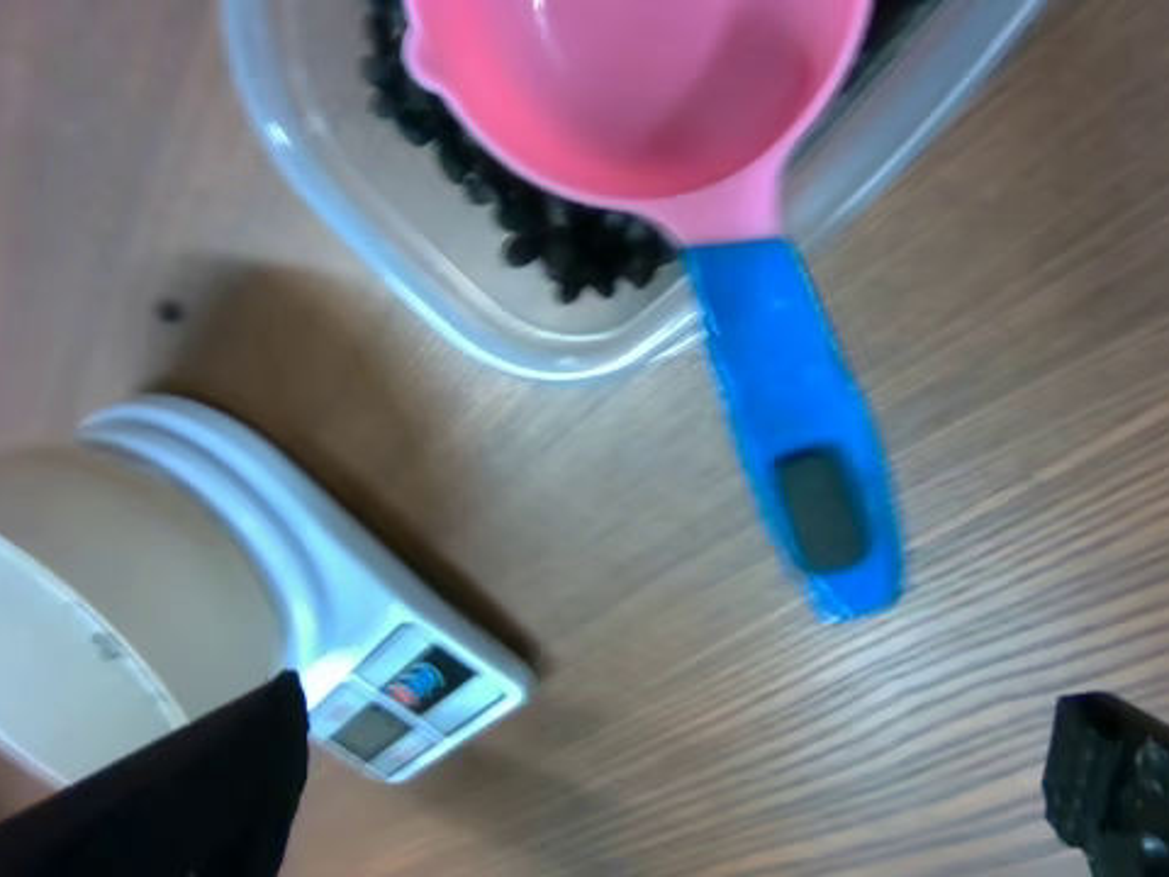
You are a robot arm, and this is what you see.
### The white scale at (x=412, y=680) doesn't move. Which way, right or left, does the blue handle at (x=802, y=425) need to travel in the image to reach it?
left

### Is the white scale at (x=412, y=680) farther from or closer to the camera than the blue handle at (x=802, y=425)? State which.
farther

### Is the blue handle at (x=802, y=425) thinner than 0.97 cm in width? True or false?
false

